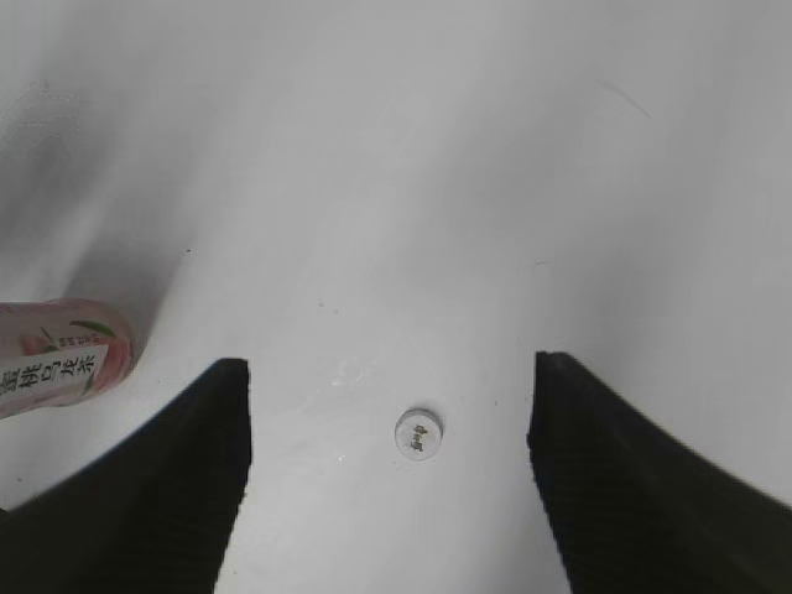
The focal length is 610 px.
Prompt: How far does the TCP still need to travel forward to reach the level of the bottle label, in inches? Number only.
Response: 6.1

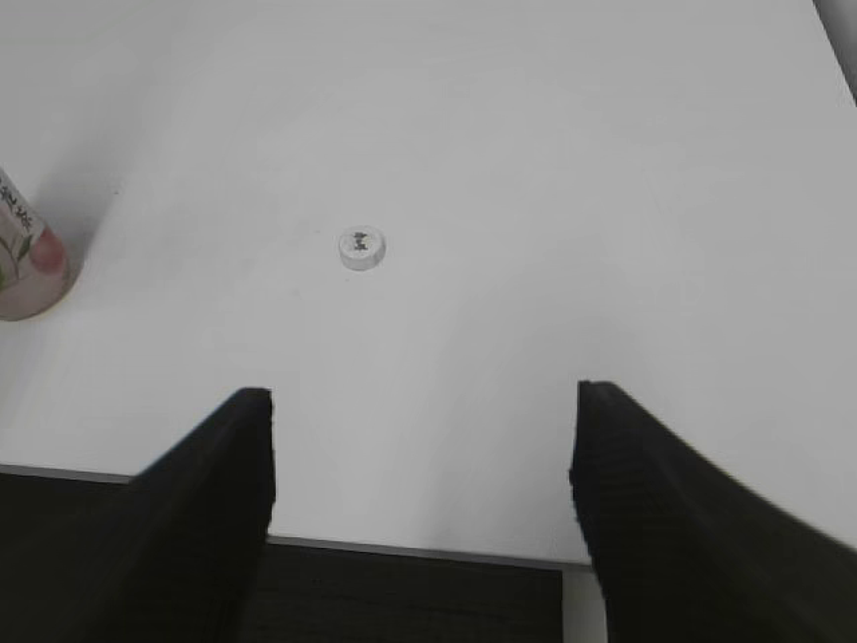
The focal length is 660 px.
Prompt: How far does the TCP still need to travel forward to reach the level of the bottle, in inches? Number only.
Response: 10.9

